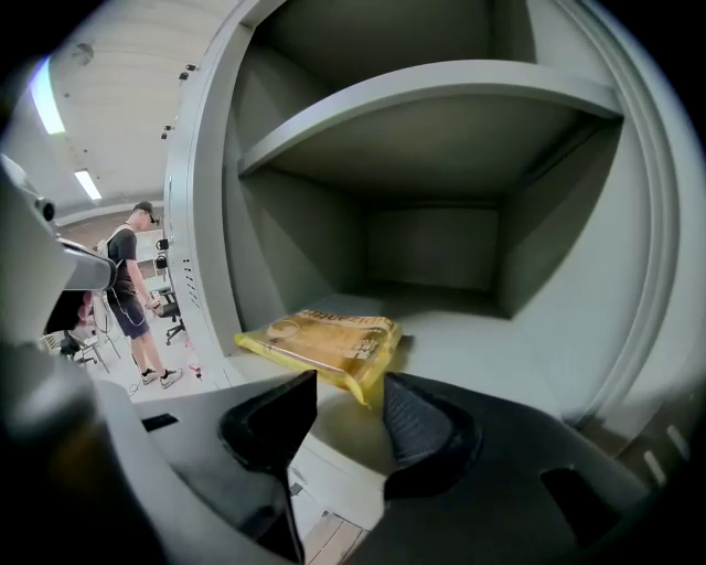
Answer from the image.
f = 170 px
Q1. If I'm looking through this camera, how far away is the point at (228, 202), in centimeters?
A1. 14.5 cm

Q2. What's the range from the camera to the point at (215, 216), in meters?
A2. 0.116 m

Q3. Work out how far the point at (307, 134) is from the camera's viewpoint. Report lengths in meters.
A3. 0.101 m

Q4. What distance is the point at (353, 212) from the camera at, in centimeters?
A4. 36.5 cm

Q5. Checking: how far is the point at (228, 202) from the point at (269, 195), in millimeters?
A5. 56 mm

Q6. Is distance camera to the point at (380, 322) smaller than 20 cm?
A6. yes

